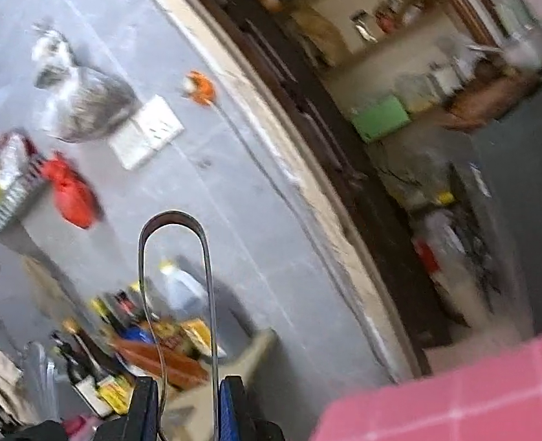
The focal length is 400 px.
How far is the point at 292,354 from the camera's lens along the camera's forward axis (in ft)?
2.80

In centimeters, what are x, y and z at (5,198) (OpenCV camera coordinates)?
(-63.9, -7.7, 82.1)

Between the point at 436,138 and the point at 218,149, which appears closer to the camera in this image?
the point at 218,149

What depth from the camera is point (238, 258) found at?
820 mm

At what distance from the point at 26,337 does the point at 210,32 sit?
0.85m

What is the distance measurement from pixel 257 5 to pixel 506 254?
1.25 m

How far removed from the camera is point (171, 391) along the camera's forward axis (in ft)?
2.51

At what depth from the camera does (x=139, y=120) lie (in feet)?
2.53

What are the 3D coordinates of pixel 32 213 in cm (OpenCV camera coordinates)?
(-65.6, -3.9, 96.8)

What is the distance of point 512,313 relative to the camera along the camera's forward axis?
137.2 centimetres

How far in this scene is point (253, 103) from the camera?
2.349ft

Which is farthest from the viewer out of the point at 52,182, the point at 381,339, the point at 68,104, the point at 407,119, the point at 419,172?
the point at 419,172

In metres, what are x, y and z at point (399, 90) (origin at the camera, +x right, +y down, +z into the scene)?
(0.639, -0.633, 1.797)

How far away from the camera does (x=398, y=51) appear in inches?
70.06

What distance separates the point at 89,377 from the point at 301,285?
532 mm

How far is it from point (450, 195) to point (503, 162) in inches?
33.42

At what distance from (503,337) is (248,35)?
152.3 cm

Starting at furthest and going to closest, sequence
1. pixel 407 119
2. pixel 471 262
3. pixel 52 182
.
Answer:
pixel 407 119
pixel 471 262
pixel 52 182

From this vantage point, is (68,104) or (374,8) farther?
(374,8)

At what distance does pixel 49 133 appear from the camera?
2.412ft

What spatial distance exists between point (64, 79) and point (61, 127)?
105 millimetres

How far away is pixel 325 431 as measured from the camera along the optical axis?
1.480 ft

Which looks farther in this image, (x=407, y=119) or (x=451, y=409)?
(x=407, y=119)
